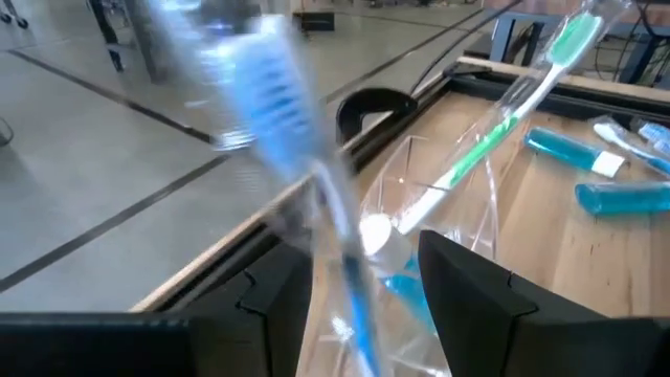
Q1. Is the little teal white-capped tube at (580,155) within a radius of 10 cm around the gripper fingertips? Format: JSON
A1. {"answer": false}

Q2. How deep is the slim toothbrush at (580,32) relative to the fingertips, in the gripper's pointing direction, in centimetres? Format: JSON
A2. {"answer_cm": 11.3}

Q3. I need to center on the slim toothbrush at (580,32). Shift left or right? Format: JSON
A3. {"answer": "right"}

